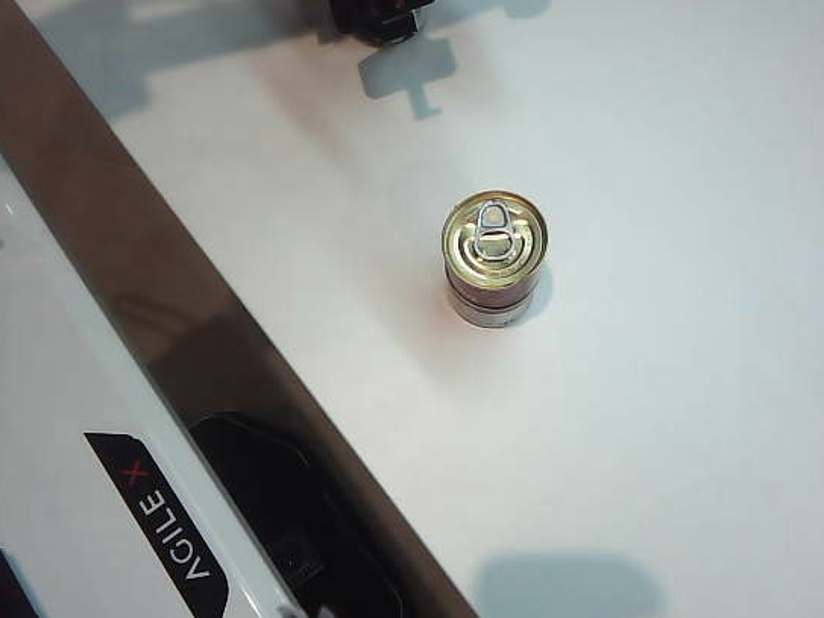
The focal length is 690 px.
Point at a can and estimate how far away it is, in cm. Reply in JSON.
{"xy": [493, 237], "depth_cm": 35.7}
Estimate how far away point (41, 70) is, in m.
1.434
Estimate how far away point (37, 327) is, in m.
0.452
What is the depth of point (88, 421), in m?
0.432
